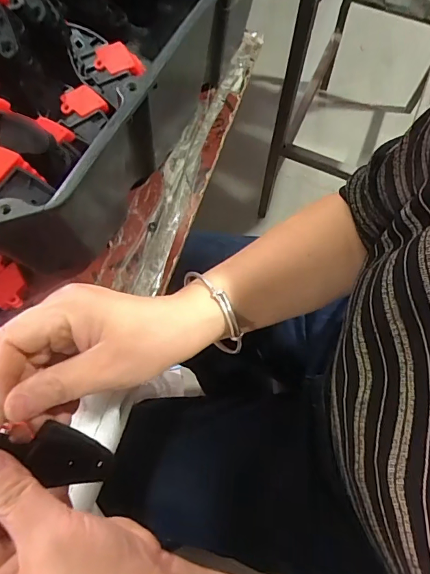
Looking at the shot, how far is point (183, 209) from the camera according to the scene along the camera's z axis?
16.72 inches

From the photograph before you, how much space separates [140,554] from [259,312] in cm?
16.2

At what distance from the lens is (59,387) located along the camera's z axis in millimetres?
221

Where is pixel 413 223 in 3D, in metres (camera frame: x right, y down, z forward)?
(0.120, -0.038, 0.250)

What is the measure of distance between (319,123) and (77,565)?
141.1 cm

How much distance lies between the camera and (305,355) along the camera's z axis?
0.48 m

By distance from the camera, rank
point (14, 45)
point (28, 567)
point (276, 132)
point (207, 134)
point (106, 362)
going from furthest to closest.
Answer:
1. point (276, 132)
2. point (207, 134)
3. point (14, 45)
4. point (106, 362)
5. point (28, 567)

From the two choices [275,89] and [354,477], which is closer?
[354,477]

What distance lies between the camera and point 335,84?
4.496ft

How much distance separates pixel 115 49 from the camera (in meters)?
0.39

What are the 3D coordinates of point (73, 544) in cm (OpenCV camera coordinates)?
(-6.5, 11.8, 18.9)

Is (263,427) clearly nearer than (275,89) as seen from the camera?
Yes

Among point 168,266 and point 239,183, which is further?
point 239,183

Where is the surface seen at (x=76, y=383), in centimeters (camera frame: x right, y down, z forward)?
(-7.5, 5.3, 22.4)

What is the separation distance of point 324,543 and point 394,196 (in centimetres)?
34.3

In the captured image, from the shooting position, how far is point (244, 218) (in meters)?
1.37

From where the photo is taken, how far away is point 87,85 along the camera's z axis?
1.287 feet

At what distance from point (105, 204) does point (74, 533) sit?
0.941 feet

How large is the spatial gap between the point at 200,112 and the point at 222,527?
0.45 metres

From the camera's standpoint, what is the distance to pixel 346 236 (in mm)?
319

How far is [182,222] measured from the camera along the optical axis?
16.47 inches

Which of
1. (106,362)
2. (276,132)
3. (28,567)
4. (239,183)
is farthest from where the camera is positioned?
(239,183)

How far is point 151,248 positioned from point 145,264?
0.81 inches
